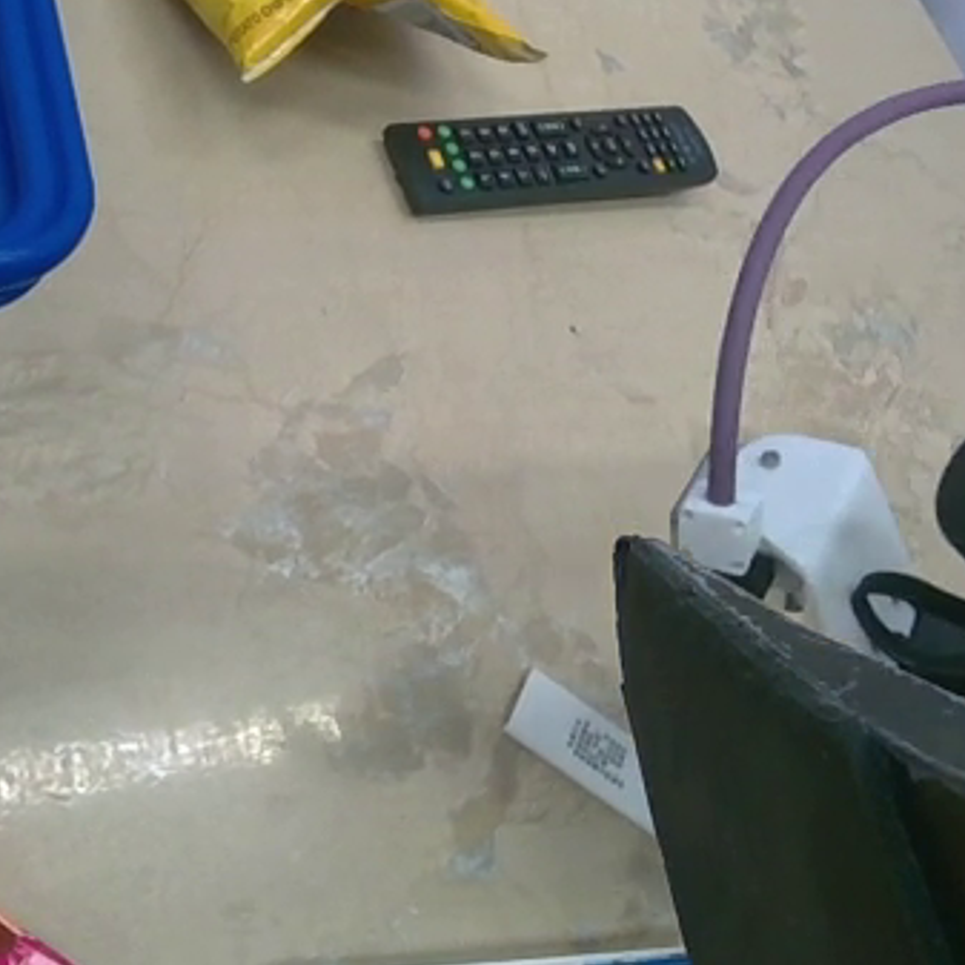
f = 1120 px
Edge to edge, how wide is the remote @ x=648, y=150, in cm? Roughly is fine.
5 cm
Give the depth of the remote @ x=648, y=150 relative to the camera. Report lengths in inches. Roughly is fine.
22 in
